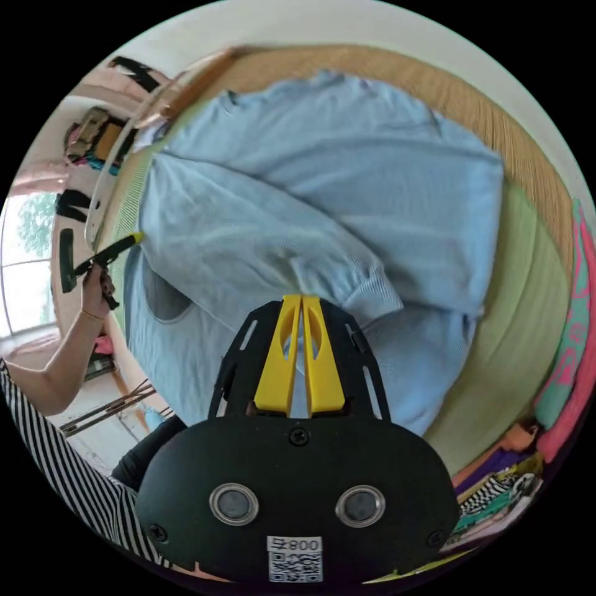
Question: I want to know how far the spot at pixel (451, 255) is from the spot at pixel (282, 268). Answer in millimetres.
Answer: approx. 193 millimeters

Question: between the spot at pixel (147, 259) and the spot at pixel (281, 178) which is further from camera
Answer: the spot at pixel (147, 259)

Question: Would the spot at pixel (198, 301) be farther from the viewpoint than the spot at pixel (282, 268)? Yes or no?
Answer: yes

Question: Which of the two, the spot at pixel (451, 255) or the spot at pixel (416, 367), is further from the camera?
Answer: the spot at pixel (416, 367)

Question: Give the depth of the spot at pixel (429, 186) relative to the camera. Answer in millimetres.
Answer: approx. 141 millimeters

